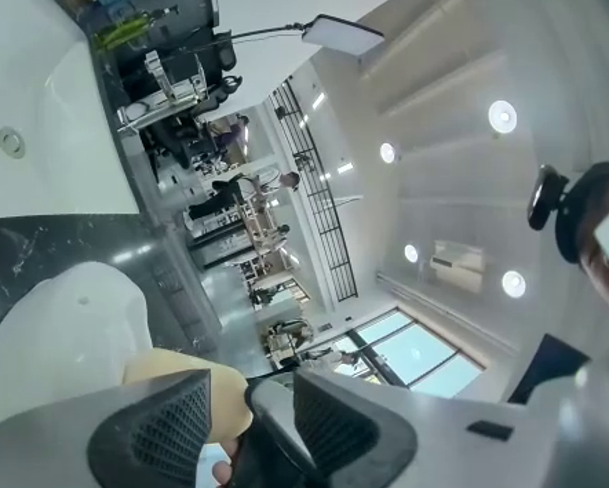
Taking depth into account, what's the distance between point (429, 208) and point (148, 281)? 670cm
What's the depth to point (106, 247)? 15cm
Is it point (328, 146) or point (148, 281) that's closer to the camera? point (148, 281)
